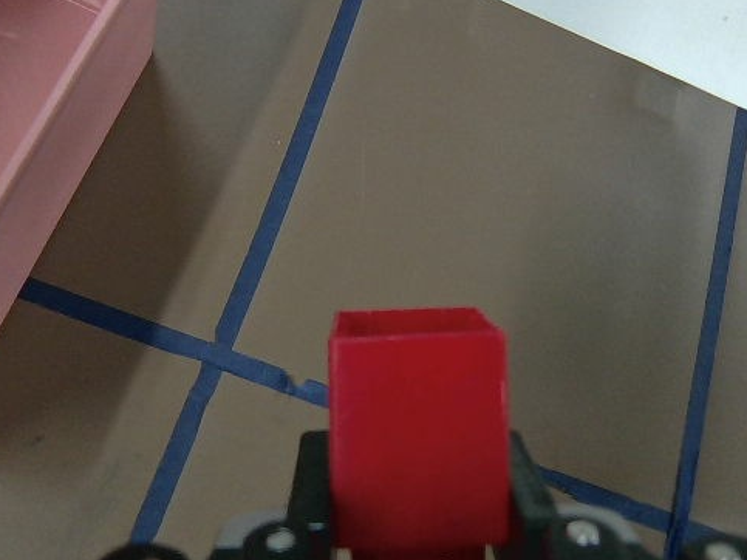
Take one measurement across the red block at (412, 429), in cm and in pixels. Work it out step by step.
Physical size ≈ 3.2 cm
Edge pixels: (330, 432), (506, 426)
Size in pixels = √((506 − 330)² + (432 − 426)²) = 176 px
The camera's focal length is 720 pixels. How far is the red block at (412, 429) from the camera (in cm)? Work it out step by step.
Distance from the camera = focal length × physical size ÷ size in pixels = 720 × 3.2 ÷ 176 = 13.1 cm
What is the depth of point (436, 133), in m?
0.38
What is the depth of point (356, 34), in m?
0.38
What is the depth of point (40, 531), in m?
0.29
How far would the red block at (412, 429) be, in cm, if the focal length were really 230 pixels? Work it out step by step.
Distance from the camera = focal length × physical size ÷ size in pixels = 230 × 3.2 ÷ 176 = 4.2 cm
